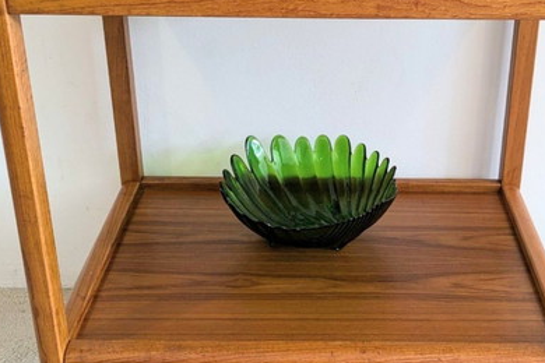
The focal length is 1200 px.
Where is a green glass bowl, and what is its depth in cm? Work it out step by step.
Location: (309, 190)
Opposite edges: (220, 189), (396, 191)
Apparent span = √((396 − 220)² + (191 − 189)²) = 176 px
Real span ≈ 21.3 cm
Depth = focal length × real span ÷ apparent span = 1200 × 21.3 ÷ 176 = 145.2 cm
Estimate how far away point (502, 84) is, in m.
1.542
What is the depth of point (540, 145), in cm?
158.7
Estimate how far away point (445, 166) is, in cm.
160.0
